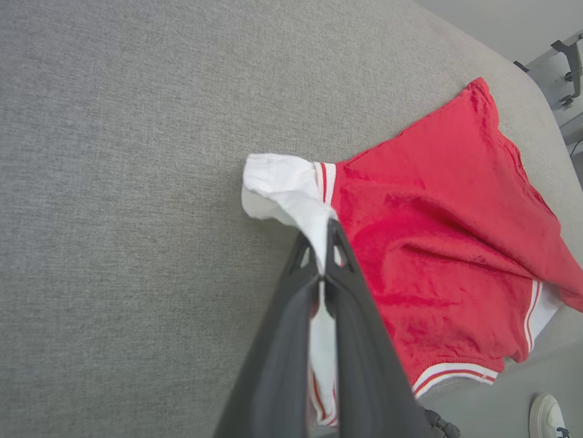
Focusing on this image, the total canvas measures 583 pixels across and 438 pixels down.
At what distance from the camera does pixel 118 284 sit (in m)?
0.161

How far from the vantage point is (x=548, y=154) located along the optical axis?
44.2 centimetres

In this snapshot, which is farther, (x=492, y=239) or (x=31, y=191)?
(x=492, y=239)

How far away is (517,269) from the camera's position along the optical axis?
0.280 m

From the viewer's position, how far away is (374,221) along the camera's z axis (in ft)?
0.738

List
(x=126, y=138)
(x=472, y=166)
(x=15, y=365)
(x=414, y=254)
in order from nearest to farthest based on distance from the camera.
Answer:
(x=15, y=365)
(x=126, y=138)
(x=414, y=254)
(x=472, y=166)

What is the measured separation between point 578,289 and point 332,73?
35.6 centimetres

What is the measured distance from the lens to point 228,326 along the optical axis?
0.182 metres

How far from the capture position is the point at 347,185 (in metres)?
0.220

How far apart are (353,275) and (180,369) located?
0.139 metres

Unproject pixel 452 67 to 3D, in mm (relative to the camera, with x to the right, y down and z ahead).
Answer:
(211, -199, 365)

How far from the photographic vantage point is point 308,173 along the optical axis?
0.668 ft

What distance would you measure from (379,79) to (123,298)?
278 millimetres

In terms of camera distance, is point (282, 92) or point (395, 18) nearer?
point (282, 92)

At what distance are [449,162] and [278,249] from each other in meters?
0.211

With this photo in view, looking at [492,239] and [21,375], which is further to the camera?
[492,239]

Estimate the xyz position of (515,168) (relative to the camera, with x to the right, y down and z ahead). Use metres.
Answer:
(0.286, -0.065, 0.353)

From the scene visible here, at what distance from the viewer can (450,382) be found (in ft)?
0.825

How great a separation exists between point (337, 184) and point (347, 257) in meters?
0.139

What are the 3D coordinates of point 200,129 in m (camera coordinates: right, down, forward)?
(-0.058, -0.058, 0.193)

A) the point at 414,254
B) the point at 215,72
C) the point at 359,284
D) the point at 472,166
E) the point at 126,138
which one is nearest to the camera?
the point at 359,284

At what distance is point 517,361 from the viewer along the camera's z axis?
0.290 meters

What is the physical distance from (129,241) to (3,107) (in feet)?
0.304
